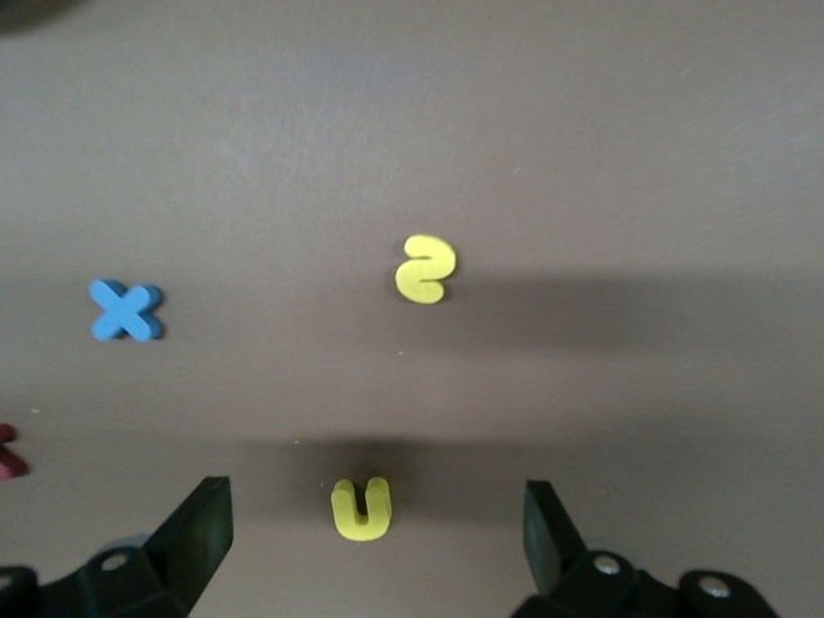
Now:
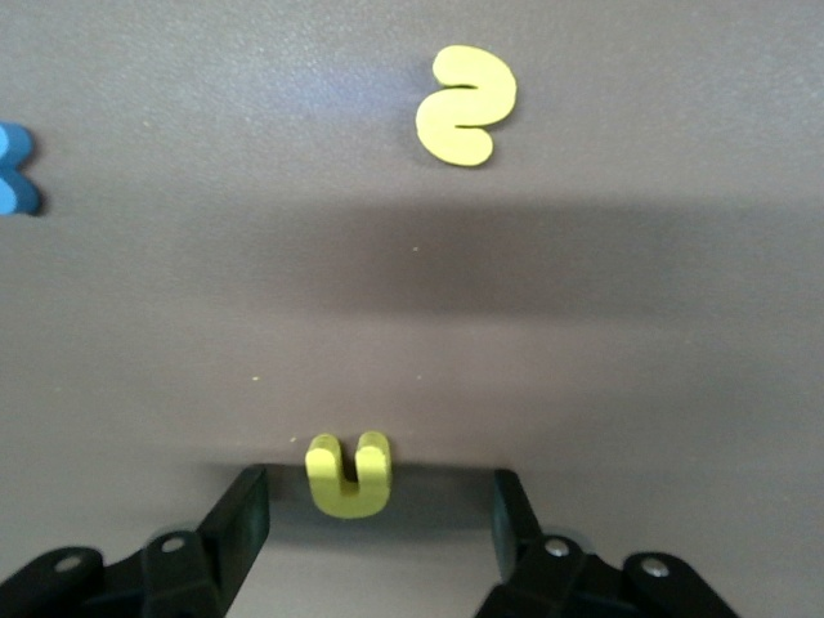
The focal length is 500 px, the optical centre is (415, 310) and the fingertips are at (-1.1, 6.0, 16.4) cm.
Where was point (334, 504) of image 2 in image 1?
[350, 529]
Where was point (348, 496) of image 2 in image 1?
[360, 524]
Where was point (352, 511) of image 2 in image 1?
[364, 535]
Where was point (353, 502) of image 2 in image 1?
[364, 529]
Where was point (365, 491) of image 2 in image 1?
[373, 520]
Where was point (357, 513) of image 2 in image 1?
[367, 536]
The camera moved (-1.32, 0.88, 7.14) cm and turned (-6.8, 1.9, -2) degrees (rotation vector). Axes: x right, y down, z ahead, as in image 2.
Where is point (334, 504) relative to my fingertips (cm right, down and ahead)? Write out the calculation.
In image 1: (350, 529)
Lens distortion: small
With the camera's turn undone = (350, 529) rotated by (6.8, -1.9, 2) degrees = (330, 460)
Shift in y = 460 - 504 = -44 px
Pixels from centre = 460 - 310 = 150 px
Depth = (focal length × move down - pixels from centre × move ahead) / shift = (500 × 0.88 - 150 × 7.14) / (-44) = (440 - 1071) / (-44) = -631 / (-44) = 14.3 cm
Right of the camera = (x - centre x) × depth / focal length = (334 - 415) × 14.3 / 500 = -2.3 cm
Down from the camera = (y - centre y) × depth / focal length = (504 - 310) × 14.3 / 500 = 5.5 cm
From the fingertips = (right, down, depth) - fingertips = (-2.3, 5.5, 14.3) - (-1.1, 6.0, 16.4) = (-1.2, -0.5, -2.1) cm
Between the fingers? yes
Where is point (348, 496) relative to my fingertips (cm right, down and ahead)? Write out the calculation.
In image 1: (360, 524)
Lens distortion: small
With the camera's turn undone = (360, 524) rotated by (6.8, -1.9, 2) degrees = (340, 455)
Shift in y = 455 - 496 = -41 px
Pixels from centre = 455 - 310 = 145 px
Depth = (focal length × move down - pixels from centre × move ahead) / shift = (500 × 0.88 - 145 × 7.14) / (-41) = (440 - 1035.3) / (-41) = -595.3 / (-41) = 14.5 cm
Right of the camera = (x - centre x) × depth / focal length = (348 - 415) × 14.5 / 500 = -1.9 cm
Down from the camera = (y - centre y) × depth / focal length = (496 - 310) × 14.5 / 500 = 5.4 cm
From the fingertips = (right, down, depth) - fingertips = (-1.9, 5.4, 14.5) - (-1.1, 6.0, 16.4) = (-0.8, -0.6, -1.9) cm
Between the fingers? yes
